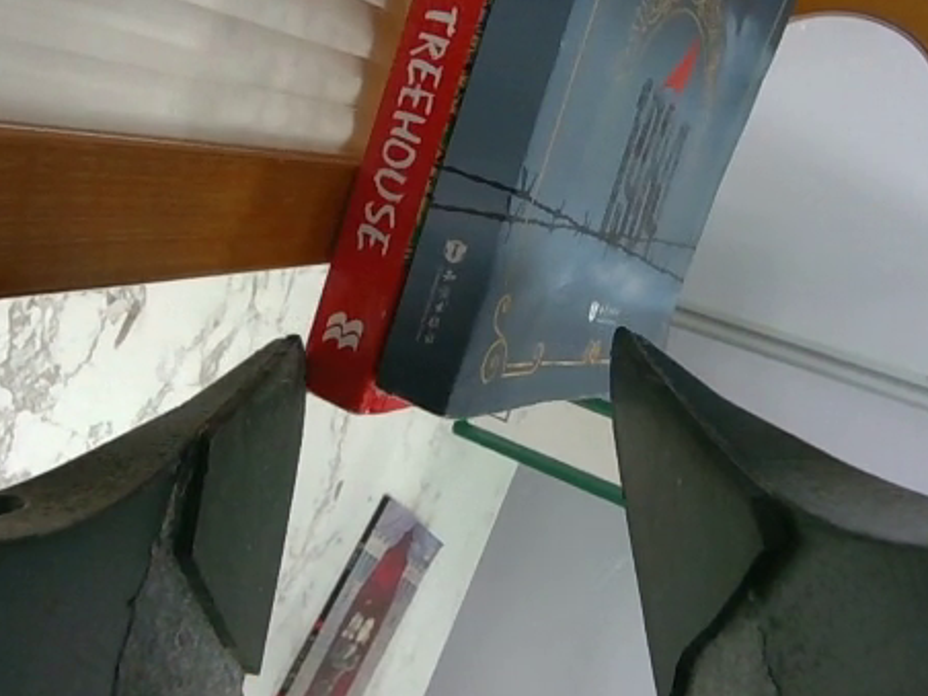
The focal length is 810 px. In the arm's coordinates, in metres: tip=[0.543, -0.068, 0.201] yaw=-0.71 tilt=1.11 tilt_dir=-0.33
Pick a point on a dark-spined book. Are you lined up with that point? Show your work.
Dark-spined book: at (610, 89)
Where the gripper would land if lowered vertically: (457, 356)
Error right in the image: about 0.048 m
Error up in the image: about 0.038 m
Image right, in the arm's axes = (cos(yaw), sin(yaw)) = (cos(-0.71), sin(-0.71)) = (0.758, -0.652)
Image up, in the arm's axes = (-sin(yaw), cos(yaw)) = (0.652, 0.758)
Move = error right * image right + error up * image up = 0.048 * (0.758, -0.652) + 0.038 * (0.652, 0.758) = (0.061, -0.002) m
Target = tip + move = (0.543, -0.068) + (0.061, -0.002) = (0.604, -0.070) m
Length of the move = sqrt(0.061^2 + (-0.002)^2) = 0.061 m
Lined up (within 0.02 m)? 0.061 >= 0.02, so no
